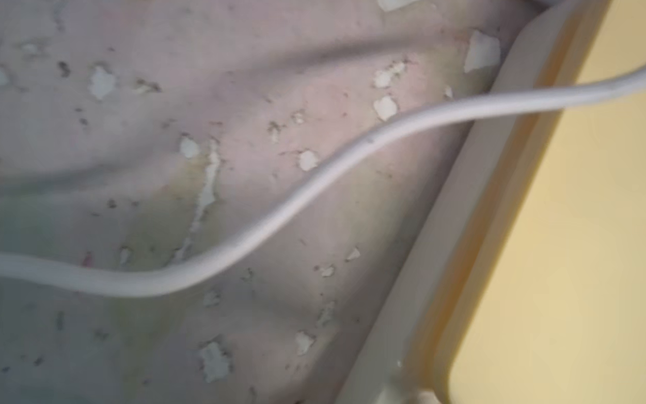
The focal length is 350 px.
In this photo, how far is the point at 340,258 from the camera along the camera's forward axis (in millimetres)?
109

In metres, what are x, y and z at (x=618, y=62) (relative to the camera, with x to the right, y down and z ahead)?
(0.080, -0.035, 0.098)

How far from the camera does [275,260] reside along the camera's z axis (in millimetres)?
103

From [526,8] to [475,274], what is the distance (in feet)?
0.31

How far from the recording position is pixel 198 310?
0.10 metres

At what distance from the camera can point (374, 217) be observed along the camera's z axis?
0.368 ft

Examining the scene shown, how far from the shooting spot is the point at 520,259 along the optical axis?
0.304ft

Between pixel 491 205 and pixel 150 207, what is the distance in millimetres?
95

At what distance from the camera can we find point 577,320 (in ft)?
0.32

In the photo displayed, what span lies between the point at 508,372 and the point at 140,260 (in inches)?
4.12

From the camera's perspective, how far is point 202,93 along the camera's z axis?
0.10 m

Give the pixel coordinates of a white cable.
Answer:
(323, 172)

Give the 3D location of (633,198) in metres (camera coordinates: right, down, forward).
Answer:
(0.090, -0.001, 0.101)

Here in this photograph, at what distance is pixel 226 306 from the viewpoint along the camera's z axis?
99 millimetres

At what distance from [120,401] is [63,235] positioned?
0.146ft
